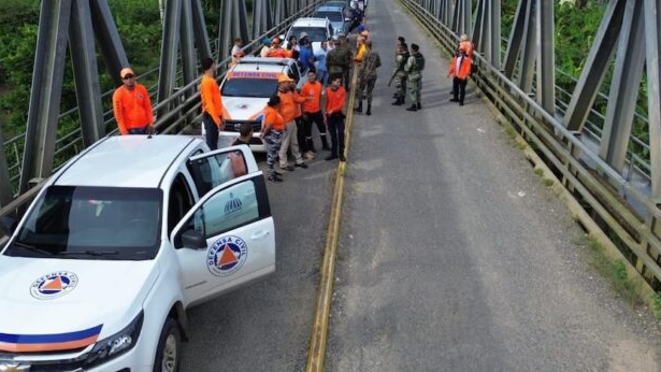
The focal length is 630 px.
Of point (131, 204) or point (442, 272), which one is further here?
point (442, 272)

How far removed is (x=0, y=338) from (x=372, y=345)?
3.50 meters

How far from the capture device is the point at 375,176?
11411 millimetres

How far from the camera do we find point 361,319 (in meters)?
6.97

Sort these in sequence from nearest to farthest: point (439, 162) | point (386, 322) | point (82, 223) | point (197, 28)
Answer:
point (82, 223) → point (386, 322) → point (439, 162) → point (197, 28)

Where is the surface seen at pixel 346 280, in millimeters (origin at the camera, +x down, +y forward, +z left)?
(1166, 7817, -197)

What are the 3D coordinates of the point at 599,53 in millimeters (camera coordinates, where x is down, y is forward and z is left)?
(-1899, 9114, -3835)

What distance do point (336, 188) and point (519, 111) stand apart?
4.97 meters

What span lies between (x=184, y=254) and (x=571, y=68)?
15.7 m

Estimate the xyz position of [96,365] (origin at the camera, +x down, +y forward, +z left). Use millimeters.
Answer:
(1373, 4760, 1798)

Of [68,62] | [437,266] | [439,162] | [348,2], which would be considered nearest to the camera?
[437,266]

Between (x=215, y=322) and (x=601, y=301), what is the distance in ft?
14.4

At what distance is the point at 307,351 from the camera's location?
251 inches

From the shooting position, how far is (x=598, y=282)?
7.77m

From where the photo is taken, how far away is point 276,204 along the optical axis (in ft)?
32.9

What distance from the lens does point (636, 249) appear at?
7429 mm

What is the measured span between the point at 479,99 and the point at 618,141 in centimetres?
888

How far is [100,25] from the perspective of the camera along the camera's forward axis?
31.6ft

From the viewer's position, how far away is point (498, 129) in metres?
14.4

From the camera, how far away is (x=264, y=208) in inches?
256

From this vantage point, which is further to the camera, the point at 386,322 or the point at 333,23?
the point at 333,23

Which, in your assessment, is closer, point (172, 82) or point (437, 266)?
point (437, 266)

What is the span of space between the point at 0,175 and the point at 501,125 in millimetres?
10869
